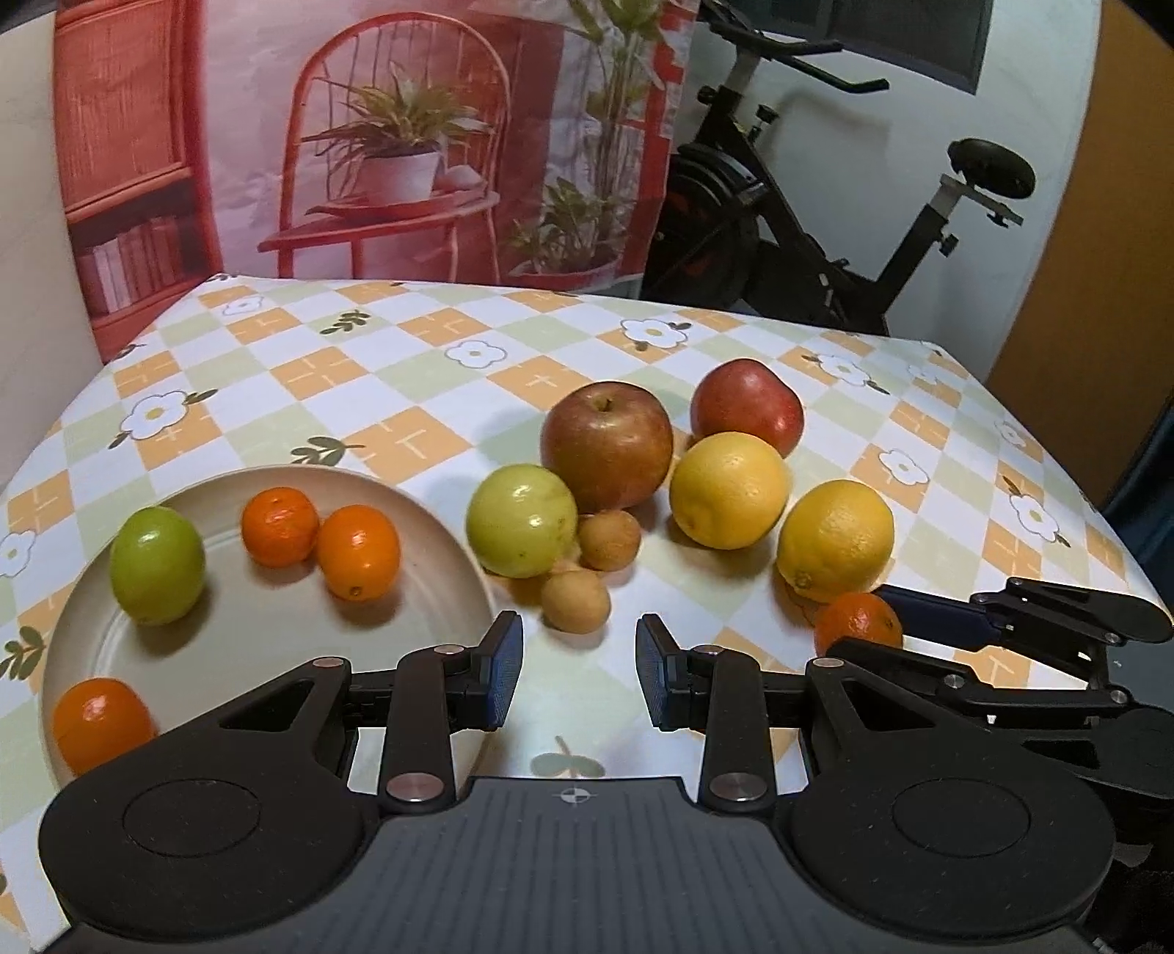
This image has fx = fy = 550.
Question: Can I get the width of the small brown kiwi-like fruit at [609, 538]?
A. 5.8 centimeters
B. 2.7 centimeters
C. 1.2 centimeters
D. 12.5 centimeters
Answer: B. 2.7 centimeters

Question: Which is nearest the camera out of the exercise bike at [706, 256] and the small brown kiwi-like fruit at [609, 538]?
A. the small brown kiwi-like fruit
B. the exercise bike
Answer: A. the small brown kiwi-like fruit

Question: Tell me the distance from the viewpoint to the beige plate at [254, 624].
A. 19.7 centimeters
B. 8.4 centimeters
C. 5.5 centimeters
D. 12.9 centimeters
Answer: A. 19.7 centimeters

